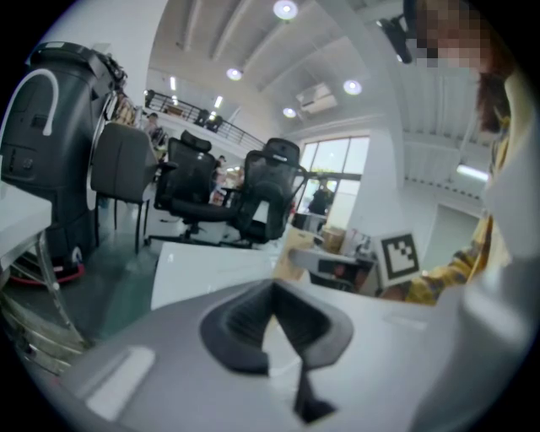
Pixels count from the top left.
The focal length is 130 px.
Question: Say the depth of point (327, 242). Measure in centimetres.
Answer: approximately 334.9 centimetres

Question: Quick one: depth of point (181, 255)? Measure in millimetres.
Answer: approximately 239 millimetres

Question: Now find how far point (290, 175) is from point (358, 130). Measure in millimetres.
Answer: approximately 4875 millimetres

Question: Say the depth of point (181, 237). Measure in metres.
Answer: approximately 0.896 metres

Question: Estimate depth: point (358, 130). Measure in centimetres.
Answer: approximately 360.0 centimetres

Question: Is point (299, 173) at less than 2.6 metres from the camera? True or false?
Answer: true

